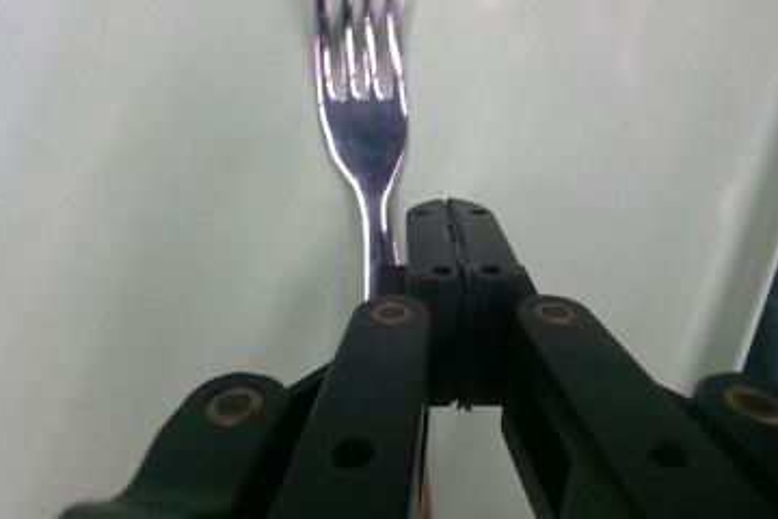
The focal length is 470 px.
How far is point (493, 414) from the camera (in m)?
0.138
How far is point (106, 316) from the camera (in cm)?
11.8
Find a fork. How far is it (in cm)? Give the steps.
Pixel: (359, 76)
Opposite edges: (330, 150), (405, 144)
Span in the image = sqrt((405 - 330)^2 + (150 - 144)^2) = 75 px
Physical span: about 2.1 cm
Distance from the camera = focal length * physical span / span in the image = 470 * 2.1 / 75 = 13.2 cm
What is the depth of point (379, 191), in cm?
13.2
